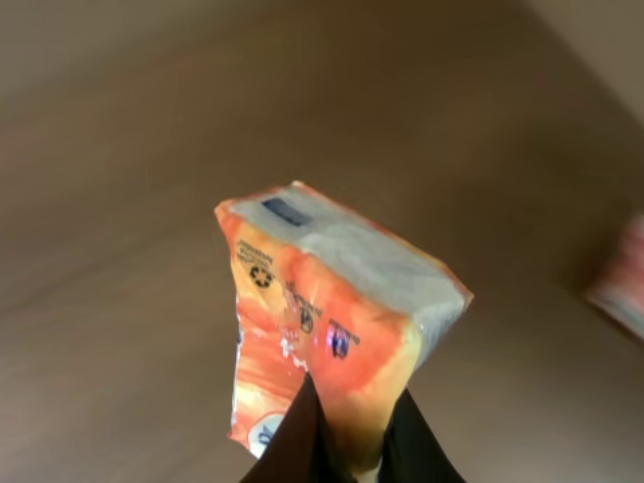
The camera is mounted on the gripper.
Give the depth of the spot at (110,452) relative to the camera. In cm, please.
That's 23.6cm.

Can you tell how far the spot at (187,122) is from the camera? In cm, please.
Its depth is about 30.8cm.

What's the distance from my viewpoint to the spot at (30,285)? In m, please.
The depth is 0.260m.

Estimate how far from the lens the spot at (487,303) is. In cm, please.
The spot at (487,303) sits about 28.9cm away.

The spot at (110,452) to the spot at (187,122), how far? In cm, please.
The distance is about 20.6cm.

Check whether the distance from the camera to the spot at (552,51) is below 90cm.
yes

